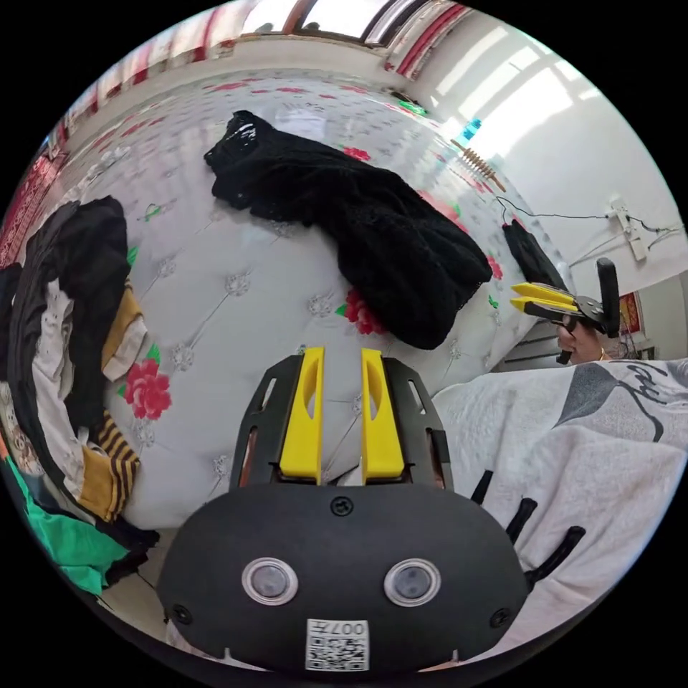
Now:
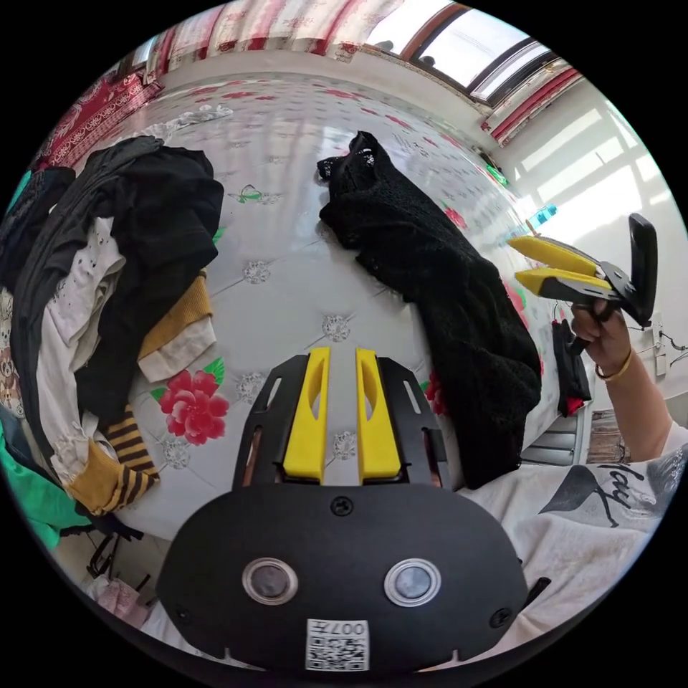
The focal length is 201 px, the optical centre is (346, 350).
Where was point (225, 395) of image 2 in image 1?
[164, 371]
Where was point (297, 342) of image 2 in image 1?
[207, 307]
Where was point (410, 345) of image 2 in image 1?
[314, 276]
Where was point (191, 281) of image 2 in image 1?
[121, 295]
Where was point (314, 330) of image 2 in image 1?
[219, 292]
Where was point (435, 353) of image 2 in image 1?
[345, 275]
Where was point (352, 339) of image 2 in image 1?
[256, 289]
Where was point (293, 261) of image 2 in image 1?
[192, 246]
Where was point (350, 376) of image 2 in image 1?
[259, 319]
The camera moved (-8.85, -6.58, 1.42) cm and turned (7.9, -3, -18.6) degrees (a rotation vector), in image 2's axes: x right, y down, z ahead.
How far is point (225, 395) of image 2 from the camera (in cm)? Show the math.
Match in image 1: (164, 371)
Lens distortion: too large to triangulate
Depth by eye: about 18.2 cm
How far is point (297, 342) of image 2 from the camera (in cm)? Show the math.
Match in image 1: (207, 307)
Lens distortion: too large to triangulate
Depth by eye: about 21.8 cm
